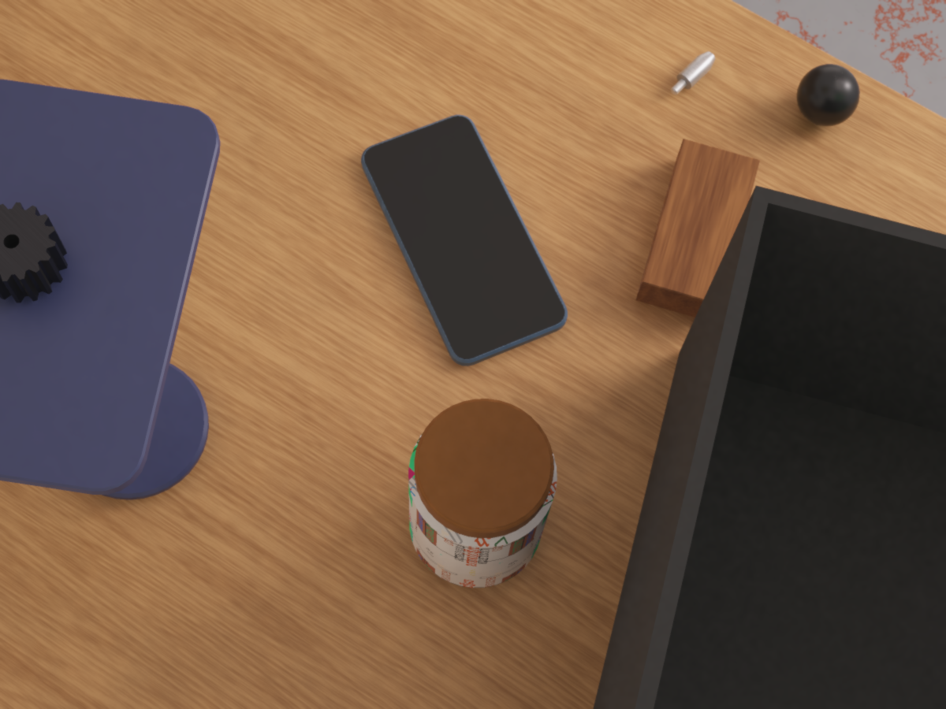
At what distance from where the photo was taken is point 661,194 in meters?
0.942

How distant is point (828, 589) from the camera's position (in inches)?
33.48

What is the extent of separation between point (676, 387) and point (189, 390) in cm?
28.7

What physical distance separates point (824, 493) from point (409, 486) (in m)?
0.265

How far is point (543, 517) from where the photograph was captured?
0.758 meters

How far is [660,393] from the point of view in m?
0.893

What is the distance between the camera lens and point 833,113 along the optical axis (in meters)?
0.935

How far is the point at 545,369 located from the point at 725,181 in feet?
0.536

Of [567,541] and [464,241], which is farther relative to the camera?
[464,241]

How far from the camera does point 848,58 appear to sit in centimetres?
207.9

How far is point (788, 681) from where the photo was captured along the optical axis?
83.0cm

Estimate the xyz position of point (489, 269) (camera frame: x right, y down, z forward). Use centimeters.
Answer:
(1.0, -5.2, 91.0)

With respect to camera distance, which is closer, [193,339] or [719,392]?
[719,392]

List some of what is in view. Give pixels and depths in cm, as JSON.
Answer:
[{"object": "jar", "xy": [480, 491], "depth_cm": 74.0}, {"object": "gear", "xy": [28, 253], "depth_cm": 64.1}]

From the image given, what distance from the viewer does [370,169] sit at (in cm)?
93.2

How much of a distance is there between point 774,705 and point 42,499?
1.428 ft

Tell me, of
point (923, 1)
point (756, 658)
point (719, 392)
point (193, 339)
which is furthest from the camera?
point (923, 1)

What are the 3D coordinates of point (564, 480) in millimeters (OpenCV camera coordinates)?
(54, 74, 872)
